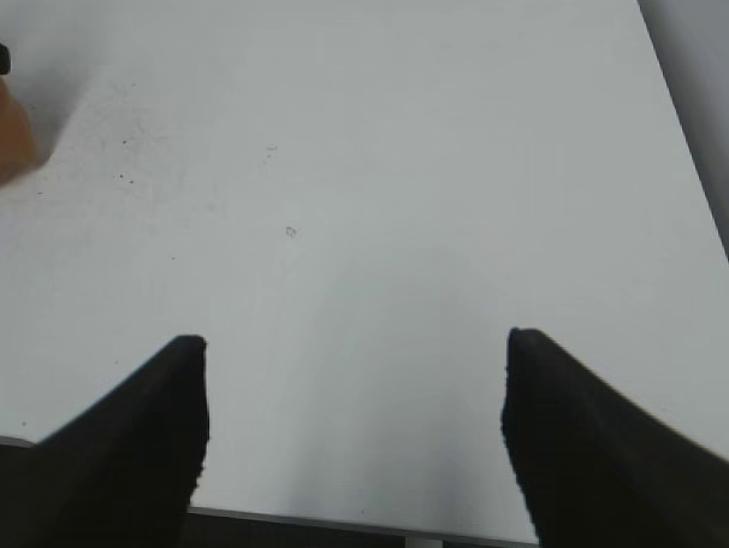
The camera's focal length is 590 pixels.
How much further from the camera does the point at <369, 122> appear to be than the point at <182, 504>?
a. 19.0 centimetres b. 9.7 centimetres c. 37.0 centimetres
c
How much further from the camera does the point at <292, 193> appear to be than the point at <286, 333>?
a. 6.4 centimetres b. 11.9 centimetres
a
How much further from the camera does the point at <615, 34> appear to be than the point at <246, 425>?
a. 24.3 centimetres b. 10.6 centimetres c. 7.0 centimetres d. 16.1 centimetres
a
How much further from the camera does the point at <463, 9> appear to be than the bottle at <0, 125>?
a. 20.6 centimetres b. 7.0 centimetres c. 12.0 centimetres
a
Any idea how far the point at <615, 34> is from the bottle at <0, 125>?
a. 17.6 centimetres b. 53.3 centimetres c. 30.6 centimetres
b
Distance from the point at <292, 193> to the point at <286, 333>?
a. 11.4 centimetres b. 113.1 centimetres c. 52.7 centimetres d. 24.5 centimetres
a
